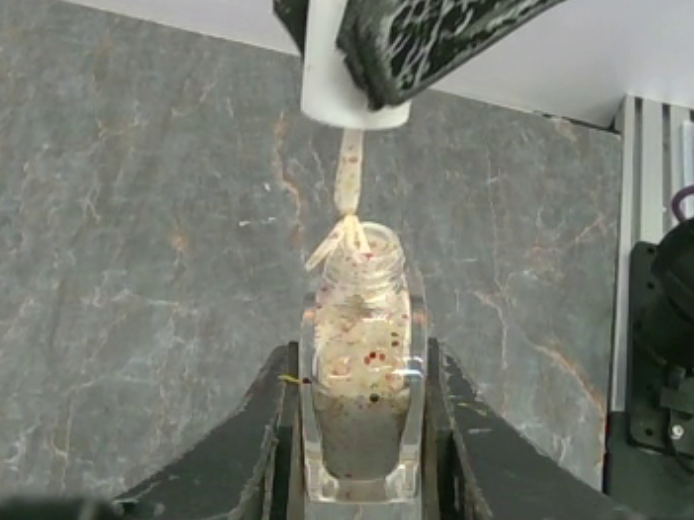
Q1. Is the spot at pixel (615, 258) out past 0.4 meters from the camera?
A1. Yes

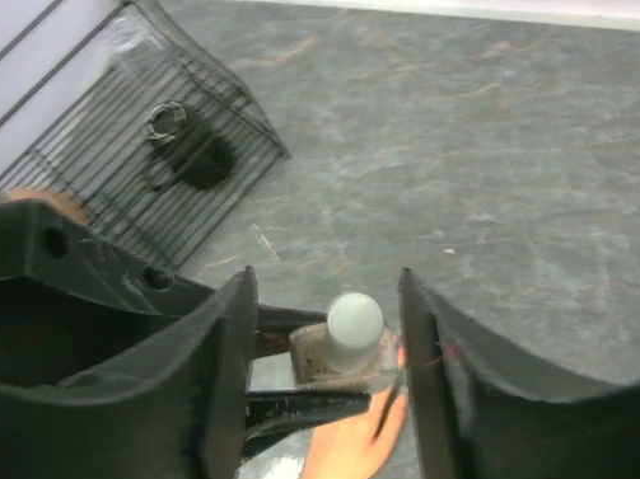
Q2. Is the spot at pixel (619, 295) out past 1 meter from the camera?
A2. No

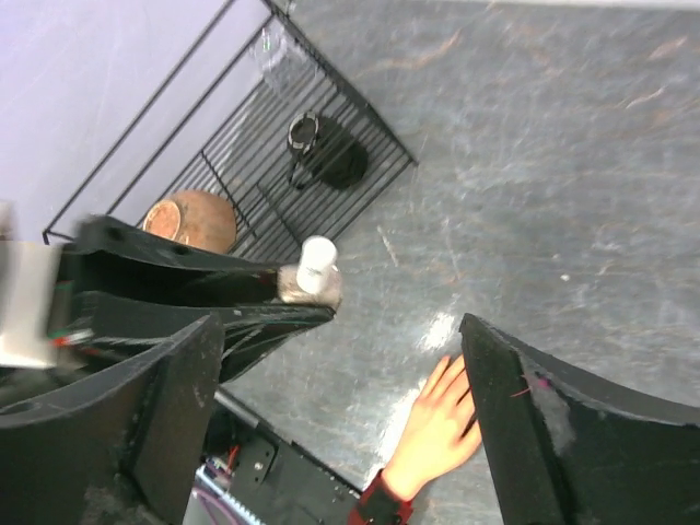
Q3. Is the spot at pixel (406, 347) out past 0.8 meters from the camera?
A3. No

